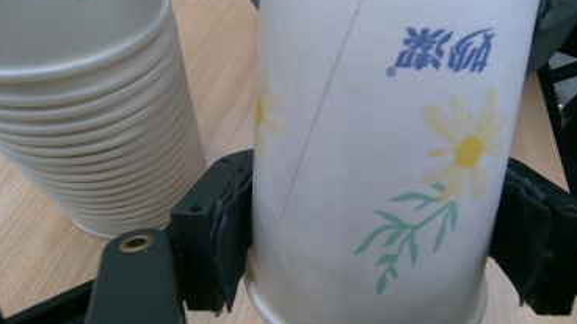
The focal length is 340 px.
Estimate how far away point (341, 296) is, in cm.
7.4
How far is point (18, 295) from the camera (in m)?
0.148
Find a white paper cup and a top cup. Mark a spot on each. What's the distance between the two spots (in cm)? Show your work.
White paper cup: at (392, 58), depth ≈ 5.7 cm
Top cup: at (71, 24), depth ≈ 8.6 cm
Difference across the image ≈ 7.9 cm
Depth difference = 8.6 - 5.7 = 2.9 cm
Straight-line distance = √(difference across the image² + depth difference²) = √(7.9² + 2.9²) = 8.4 cm
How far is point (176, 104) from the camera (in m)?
0.133
